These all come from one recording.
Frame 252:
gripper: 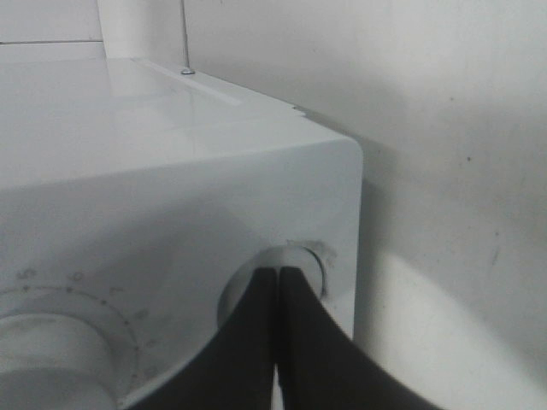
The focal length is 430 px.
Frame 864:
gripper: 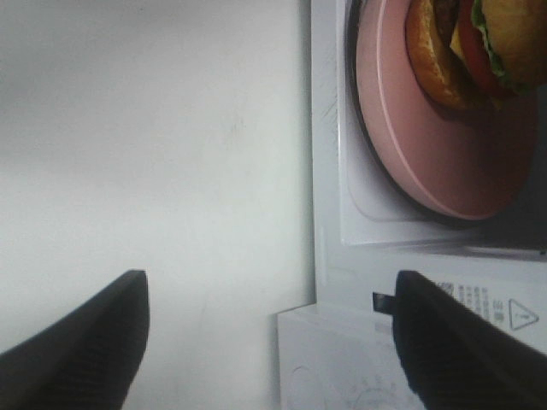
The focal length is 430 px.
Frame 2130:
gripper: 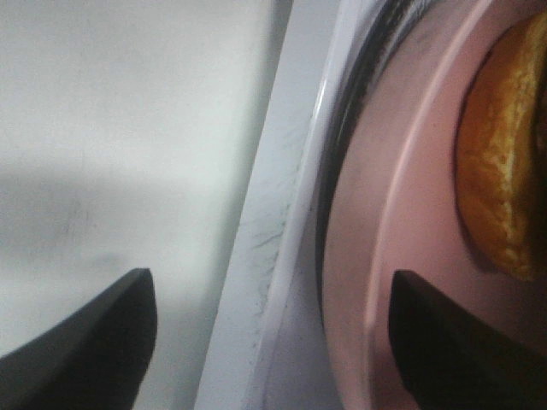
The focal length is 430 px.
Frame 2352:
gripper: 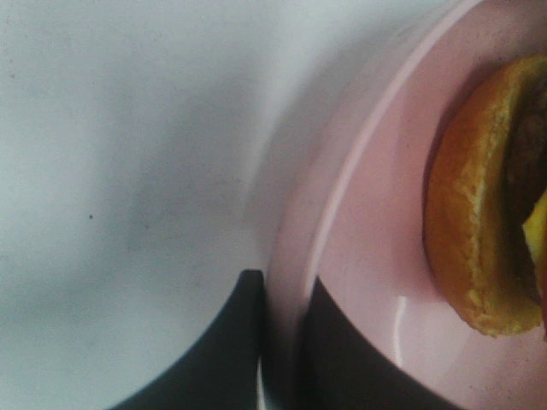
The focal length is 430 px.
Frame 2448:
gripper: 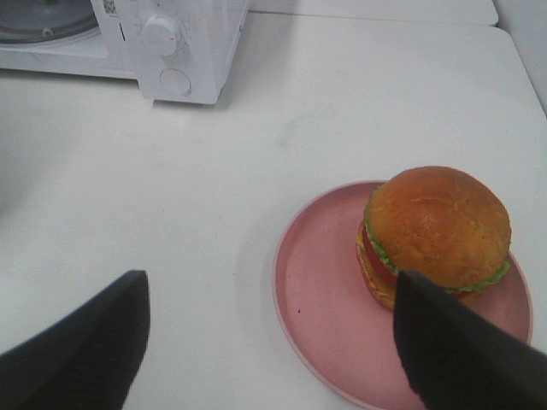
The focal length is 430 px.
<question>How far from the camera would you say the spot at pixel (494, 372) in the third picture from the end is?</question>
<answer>In camera coordinates, the spot at pixel (494, 372) in the third picture from the end has a depth of 7.2 cm.</answer>
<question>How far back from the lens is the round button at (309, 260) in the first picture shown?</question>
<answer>The round button at (309, 260) in the first picture shown appears at a camera distance of 12.3 cm.</answer>
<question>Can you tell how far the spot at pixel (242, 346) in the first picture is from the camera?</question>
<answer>The spot at pixel (242, 346) in the first picture appears at a camera distance of 7.8 cm.</answer>
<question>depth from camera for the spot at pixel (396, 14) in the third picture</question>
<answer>Looking through the camera, the spot at pixel (396, 14) in the third picture is about 13.2 cm away.</answer>
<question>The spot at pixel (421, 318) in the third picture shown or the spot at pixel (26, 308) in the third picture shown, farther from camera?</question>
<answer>Looking at the spot at pixel (421, 318) in the third picture shown and the spot at pixel (26, 308) in the third picture shown, the one further back is the spot at pixel (26, 308) in the third picture shown.</answer>
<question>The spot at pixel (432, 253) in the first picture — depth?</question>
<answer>The z-distance from the camera to the spot at pixel (432, 253) in the first picture is 12.5 cm.</answer>
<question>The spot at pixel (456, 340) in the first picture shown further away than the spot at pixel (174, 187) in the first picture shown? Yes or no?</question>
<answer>yes</answer>
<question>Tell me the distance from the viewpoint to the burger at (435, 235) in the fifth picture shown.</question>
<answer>The distance from the camera to the burger at (435, 235) in the fifth picture shown is 28.5 cm.</answer>
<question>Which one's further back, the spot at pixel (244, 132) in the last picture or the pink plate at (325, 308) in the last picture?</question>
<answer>Looking at the spot at pixel (244, 132) in the last picture and the pink plate at (325, 308) in the last picture, the one further back is the spot at pixel (244, 132) in the last picture.</answer>
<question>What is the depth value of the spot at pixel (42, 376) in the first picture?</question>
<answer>The range from the camera to the spot at pixel (42, 376) in the first picture is 8.2 cm.</answer>
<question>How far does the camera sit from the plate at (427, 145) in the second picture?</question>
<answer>Relative to the camera, the plate at (427, 145) in the second picture sits at a depth of 32.1 cm.</answer>
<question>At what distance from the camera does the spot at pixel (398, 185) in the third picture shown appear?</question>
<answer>The spot at pixel (398, 185) in the third picture shown lies at roughly 9.5 cm from the camera.</answer>
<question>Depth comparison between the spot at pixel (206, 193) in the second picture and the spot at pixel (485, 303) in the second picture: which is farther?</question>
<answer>Between the spot at pixel (206, 193) in the second picture and the spot at pixel (485, 303) in the second picture, the one lying at greater depth is the spot at pixel (206, 193) in the second picture.</answer>
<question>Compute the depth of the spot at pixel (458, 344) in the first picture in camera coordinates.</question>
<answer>Relative to the camera, the spot at pixel (458, 344) in the first picture sits at a depth of 12.2 cm.</answer>
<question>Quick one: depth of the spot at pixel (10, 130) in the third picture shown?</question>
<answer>From where the picture was taken, the spot at pixel (10, 130) in the third picture shown is about 13.0 cm away.</answer>
